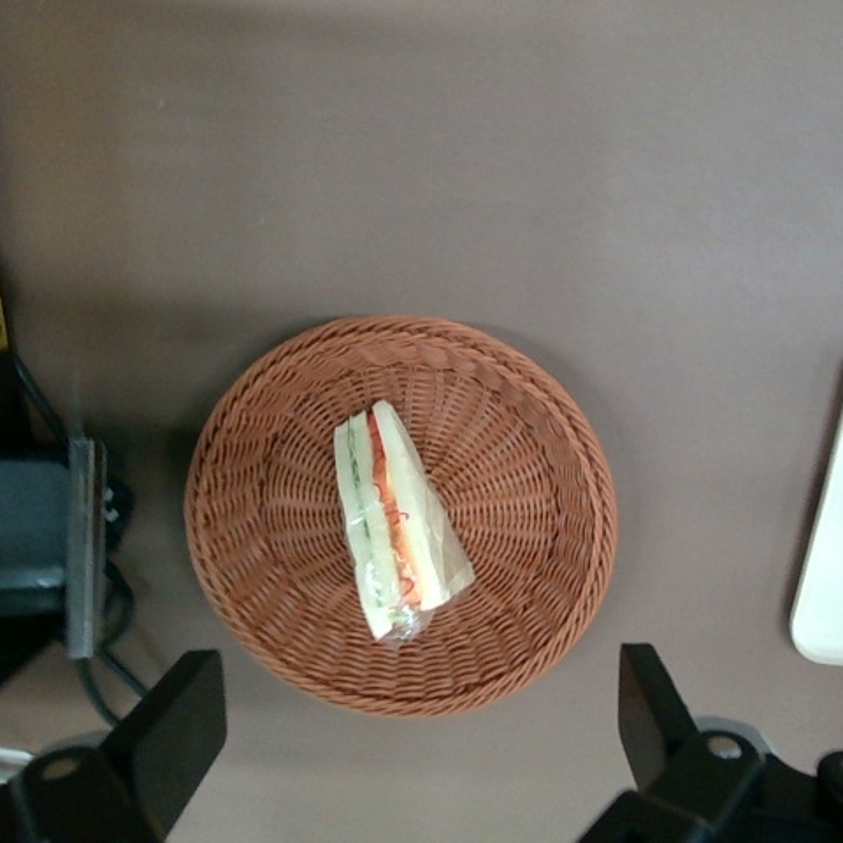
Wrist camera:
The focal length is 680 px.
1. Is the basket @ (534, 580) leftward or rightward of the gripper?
Confirmed: right.
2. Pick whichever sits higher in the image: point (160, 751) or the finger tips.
In the image, the finger tips appear higher than point (160, 751).
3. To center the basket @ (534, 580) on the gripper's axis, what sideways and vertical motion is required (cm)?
To line the gripper up with the basket @ (534, 580) in its own frame, it should move 3.3 cm to the right and 12.1 cm down.
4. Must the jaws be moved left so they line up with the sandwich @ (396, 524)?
yes
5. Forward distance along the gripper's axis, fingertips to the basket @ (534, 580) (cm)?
The basket @ (534, 580): 34.4 cm.
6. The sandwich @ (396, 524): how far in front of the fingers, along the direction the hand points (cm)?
Roughly 25.1 cm.
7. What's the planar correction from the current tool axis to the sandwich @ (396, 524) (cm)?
Go 5.7 cm to the left and 4.7 cm down.
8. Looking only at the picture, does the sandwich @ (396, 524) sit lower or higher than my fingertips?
In the picture, the sandwich @ (396, 524) appears higher than the fingertips.
